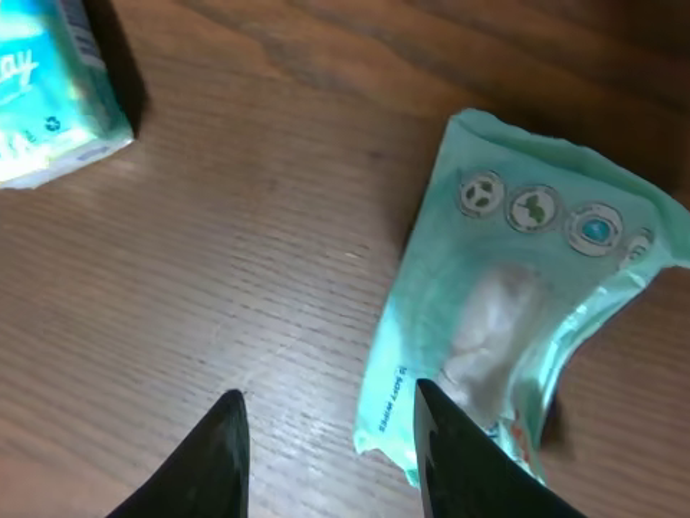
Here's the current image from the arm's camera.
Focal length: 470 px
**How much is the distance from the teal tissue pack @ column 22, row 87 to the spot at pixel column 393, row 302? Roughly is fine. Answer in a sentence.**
I get 5 inches.

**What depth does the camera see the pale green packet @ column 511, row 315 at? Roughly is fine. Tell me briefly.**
Estimated at 5 inches.

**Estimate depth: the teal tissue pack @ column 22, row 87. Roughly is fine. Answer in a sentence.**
It's about 6 inches away.

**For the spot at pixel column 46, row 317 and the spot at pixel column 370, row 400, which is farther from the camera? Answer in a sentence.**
It's the spot at pixel column 46, row 317.

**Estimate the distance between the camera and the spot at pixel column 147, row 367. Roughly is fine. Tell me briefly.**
Estimated at 7 inches.

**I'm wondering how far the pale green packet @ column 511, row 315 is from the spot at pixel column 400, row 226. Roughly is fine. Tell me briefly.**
Just about 2 inches.

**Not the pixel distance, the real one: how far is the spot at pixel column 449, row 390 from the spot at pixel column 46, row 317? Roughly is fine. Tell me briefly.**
6 inches or so.

